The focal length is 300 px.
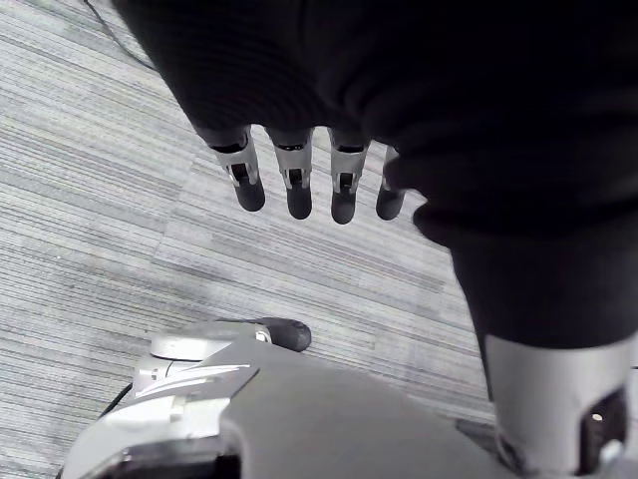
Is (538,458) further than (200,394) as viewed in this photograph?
No

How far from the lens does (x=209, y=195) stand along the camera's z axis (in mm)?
572

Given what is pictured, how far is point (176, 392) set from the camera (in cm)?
11.2

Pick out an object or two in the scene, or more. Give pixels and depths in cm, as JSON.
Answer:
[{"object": "grey carpet", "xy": [100, 201], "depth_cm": 51.7}]

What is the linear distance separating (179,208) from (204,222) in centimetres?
5.0

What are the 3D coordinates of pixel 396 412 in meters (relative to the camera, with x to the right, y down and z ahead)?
(0.020, 0.051, 0.097)

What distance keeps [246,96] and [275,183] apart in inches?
20.66

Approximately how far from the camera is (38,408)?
45.2 centimetres

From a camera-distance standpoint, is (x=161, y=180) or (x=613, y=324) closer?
(x=613, y=324)

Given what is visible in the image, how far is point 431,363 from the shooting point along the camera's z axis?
0.651m

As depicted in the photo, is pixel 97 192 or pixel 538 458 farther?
pixel 97 192

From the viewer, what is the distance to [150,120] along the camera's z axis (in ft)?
1.855

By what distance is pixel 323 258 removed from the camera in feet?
2.022

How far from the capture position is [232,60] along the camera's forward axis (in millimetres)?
87

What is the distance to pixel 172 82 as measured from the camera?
0.321 feet

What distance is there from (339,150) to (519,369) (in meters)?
0.131

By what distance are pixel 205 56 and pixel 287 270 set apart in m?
0.514

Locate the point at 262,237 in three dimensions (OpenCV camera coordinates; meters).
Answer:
(-0.138, -0.032, 0.588)
